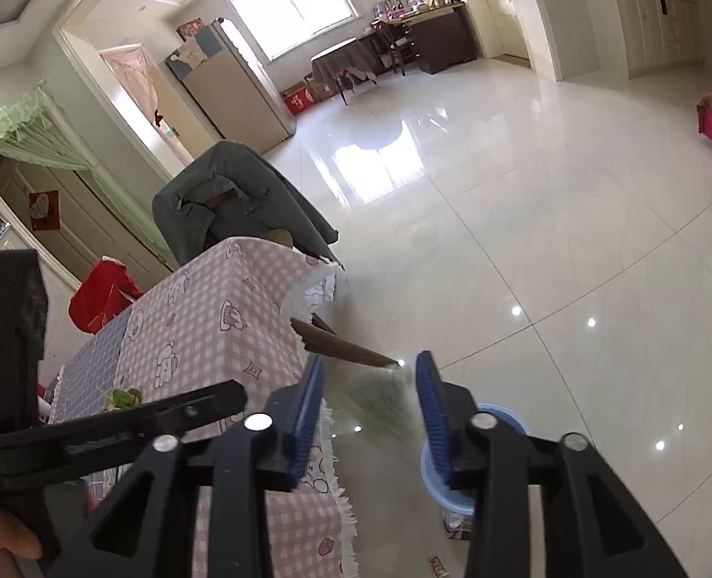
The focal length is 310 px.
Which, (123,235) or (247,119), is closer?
(123,235)

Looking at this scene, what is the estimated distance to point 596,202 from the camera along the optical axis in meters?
1.010

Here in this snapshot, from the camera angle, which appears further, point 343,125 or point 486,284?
point 343,125

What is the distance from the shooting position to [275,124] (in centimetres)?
322.5

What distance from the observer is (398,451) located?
862mm

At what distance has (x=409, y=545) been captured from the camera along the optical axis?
2.159 ft

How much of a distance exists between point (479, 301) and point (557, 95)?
1873 millimetres

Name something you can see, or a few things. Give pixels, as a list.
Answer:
- bin [504,415]
- small wrapper [439,567]

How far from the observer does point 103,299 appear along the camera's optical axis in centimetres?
101.1

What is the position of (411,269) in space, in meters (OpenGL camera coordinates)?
(0.229, 0.081, -1.289)

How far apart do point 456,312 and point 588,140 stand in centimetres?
129.8

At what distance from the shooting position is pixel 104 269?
3.117 feet

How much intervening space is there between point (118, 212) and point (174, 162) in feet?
1.947

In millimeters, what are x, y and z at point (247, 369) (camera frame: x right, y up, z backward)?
(-139, -102, -375)

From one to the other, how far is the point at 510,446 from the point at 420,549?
2.964 ft

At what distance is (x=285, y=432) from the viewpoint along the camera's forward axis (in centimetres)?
7.4

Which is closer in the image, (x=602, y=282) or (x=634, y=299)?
(x=634, y=299)

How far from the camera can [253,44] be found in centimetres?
327.3
